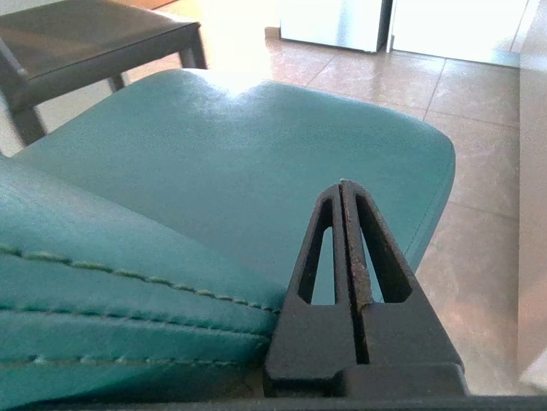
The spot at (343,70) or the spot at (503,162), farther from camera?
The spot at (343,70)
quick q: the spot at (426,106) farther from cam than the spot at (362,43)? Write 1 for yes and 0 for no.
0
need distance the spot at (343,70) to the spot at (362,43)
Approximately 1.0 feet
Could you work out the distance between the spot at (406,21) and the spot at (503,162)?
Approximately 3.7 feet
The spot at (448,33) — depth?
Approximately 6.3 feet
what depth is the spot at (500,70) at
Approximately 6.1 feet
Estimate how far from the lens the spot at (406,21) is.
Approximately 6.6 feet
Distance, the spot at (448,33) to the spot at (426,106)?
Approximately 1.9 feet
